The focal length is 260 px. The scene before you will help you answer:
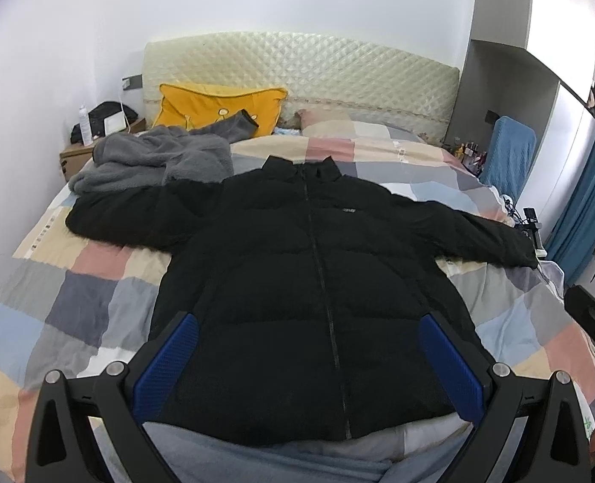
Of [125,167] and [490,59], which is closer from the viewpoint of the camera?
[125,167]

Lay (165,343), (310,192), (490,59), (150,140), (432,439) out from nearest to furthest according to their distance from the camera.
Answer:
(165,343) < (432,439) < (310,192) < (150,140) < (490,59)

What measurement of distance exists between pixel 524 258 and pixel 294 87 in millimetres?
1218

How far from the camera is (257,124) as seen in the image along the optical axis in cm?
100.6

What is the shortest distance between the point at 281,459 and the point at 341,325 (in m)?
0.204

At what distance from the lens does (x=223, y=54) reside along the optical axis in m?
1.008

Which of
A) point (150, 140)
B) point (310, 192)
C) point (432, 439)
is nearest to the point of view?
point (432, 439)

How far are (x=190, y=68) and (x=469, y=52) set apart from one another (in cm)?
153.1

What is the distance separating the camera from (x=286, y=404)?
26.3 cm

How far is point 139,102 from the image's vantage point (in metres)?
1.194

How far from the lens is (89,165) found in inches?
29.53

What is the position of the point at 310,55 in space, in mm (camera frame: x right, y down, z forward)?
(53, -907, 1039)

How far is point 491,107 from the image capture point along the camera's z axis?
1.143m

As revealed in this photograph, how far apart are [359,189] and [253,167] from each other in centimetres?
35.6

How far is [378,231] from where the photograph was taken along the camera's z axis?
56.6cm

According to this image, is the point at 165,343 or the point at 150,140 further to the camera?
the point at 150,140

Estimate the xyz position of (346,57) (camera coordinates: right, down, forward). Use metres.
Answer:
(0.235, -0.912, 1.041)

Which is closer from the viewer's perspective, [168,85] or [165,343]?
[165,343]

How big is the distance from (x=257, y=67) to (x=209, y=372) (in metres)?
1.283

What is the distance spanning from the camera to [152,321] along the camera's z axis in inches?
14.24

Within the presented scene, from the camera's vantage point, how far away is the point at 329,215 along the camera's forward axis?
23.49 inches

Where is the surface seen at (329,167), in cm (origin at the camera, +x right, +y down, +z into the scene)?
(8.9, -21.0, 71.9)

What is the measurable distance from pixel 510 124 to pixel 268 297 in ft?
4.285
